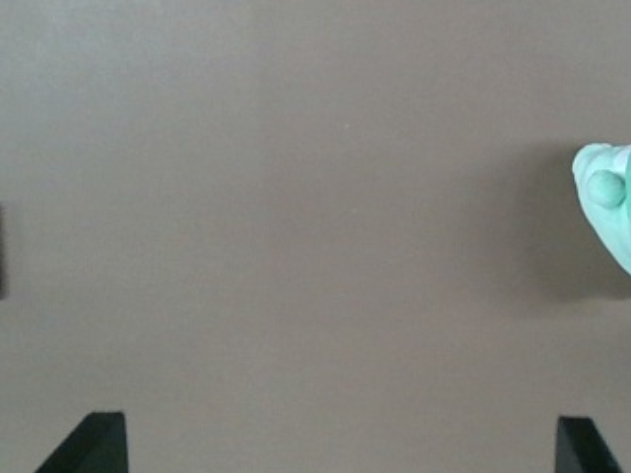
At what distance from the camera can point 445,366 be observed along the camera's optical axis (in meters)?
0.62

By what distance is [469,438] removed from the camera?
62.7 centimetres

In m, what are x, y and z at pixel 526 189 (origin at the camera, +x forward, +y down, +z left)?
(0.578, -0.038, -0.172)

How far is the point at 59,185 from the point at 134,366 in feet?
0.55

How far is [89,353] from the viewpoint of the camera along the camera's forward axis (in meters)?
0.66

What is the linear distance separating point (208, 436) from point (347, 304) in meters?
0.17

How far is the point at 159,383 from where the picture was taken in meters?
0.66

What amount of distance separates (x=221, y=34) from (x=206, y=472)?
376 mm

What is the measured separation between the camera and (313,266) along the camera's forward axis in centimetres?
61.8

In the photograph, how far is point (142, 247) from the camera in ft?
2.09

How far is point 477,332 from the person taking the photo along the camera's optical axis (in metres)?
0.61

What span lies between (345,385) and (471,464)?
0.419 feet

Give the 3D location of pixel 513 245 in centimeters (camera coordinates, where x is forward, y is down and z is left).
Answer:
(58.9, 0.8, -16.3)

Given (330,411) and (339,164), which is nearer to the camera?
(339,164)

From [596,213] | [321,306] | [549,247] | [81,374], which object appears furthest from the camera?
[81,374]

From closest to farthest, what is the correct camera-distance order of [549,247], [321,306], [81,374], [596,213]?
[596,213]
[549,247]
[321,306]
[81,374]

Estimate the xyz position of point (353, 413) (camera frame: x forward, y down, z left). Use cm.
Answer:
(63.8, 15.0, -3.4)

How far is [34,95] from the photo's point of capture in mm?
626

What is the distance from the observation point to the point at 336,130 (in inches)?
23.35

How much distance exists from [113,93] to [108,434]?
1.665 ft

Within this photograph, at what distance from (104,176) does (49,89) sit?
85 mm

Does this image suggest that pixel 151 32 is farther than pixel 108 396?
No
